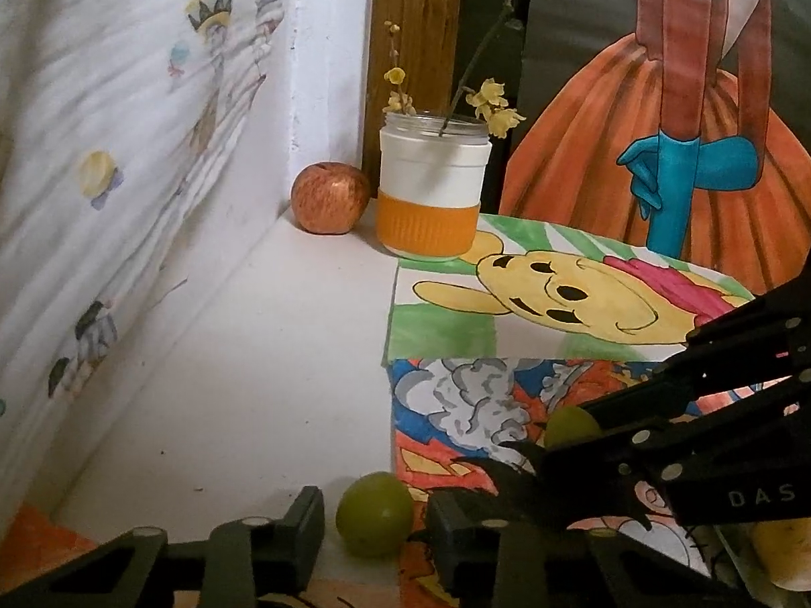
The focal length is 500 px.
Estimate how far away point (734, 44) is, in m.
0.457
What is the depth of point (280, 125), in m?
0.389
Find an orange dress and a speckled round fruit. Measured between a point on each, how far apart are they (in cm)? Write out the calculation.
Orange dress: pixel (662, 78), depth ~ 51.9 cm
Speckled round fruit: pixel (375, 515), depth ~ 15.4 cm
Offset across the image ~ 62.1 cm
Depth offset = 51.9 - 15.4 = 36.5 cm
Total distance = sqrt(offset across the image**2 + depth offset**2) = sqrt(62.1**2 + 36.5**2) = 72.0 cm
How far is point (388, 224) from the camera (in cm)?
37.1
